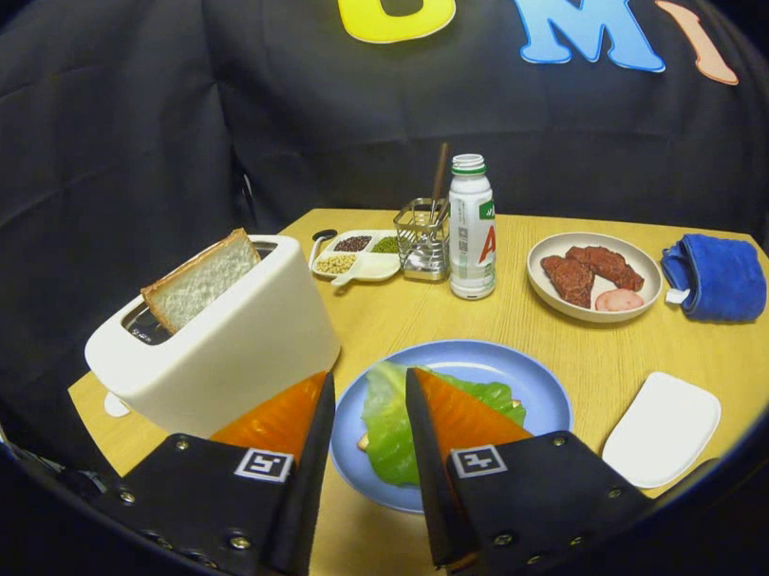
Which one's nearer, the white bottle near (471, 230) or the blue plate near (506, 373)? the blue plate
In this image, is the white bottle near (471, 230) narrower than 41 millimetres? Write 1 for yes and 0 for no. 0
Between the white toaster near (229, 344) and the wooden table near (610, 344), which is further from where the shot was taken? the wooden table
